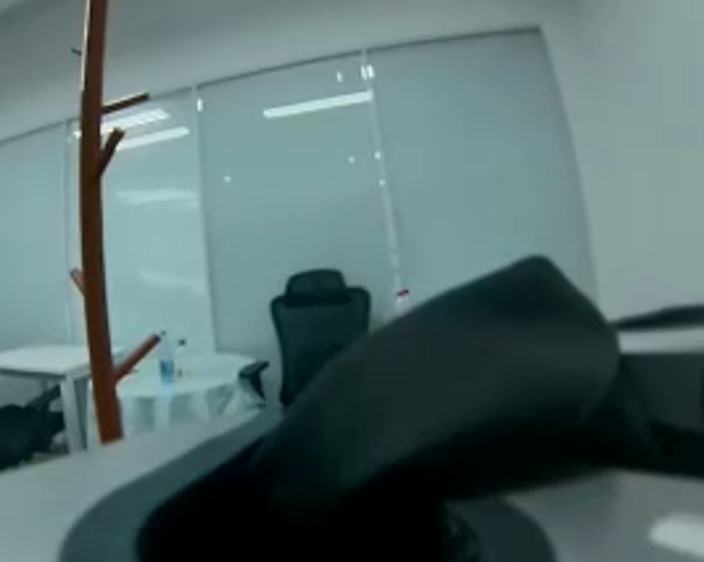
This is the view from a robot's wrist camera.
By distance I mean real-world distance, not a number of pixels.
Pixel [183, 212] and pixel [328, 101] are 1.12 m apart.
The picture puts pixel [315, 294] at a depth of 2.07 m.
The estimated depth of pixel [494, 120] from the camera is 2.16 m.
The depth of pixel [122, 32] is 2.24 m.
